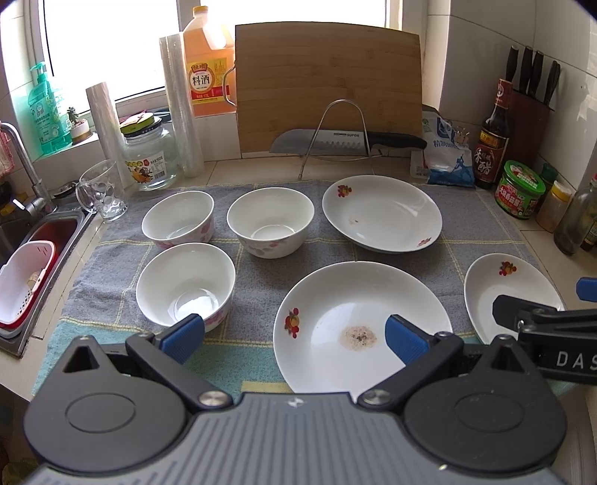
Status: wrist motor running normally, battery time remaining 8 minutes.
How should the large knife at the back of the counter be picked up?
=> By its black handle, away from the blade.
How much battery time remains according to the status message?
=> 8 minutes
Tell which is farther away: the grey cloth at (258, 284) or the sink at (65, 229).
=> sink
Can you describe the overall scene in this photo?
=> This is a kitchen counter by a bright window, with white bowls and plates laid out on a cloth. A wooden board, a large knife, bottles and jars stand along the back and right side, and part of a sink is on the left. A dark gripper with blue pads reaches in from the bottom.
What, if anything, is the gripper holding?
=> The gripper isn't holding anything; its jaws are open.
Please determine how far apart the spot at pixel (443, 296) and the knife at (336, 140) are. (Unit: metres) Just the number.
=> 0.32
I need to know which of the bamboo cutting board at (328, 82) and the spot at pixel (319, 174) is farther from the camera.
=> spot at pixel (319, 174)
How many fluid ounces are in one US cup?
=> 8 fluid ounces
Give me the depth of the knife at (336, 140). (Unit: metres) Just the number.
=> 0.47
